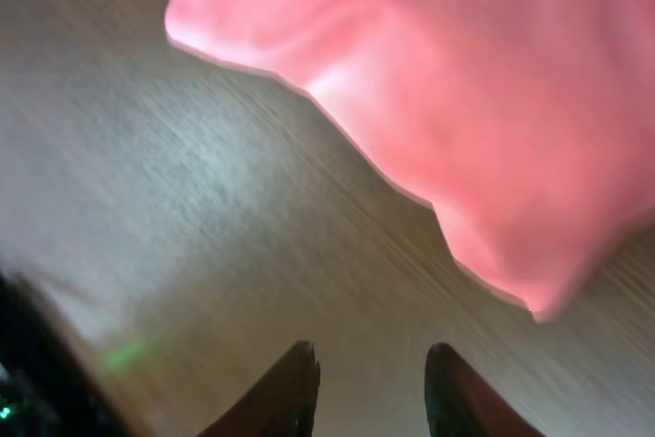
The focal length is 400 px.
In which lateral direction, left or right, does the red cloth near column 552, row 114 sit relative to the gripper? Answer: Right
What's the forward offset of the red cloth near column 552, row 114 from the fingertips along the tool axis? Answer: 5.0 centimeters
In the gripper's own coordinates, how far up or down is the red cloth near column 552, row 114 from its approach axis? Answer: Up 5.0 centimeters
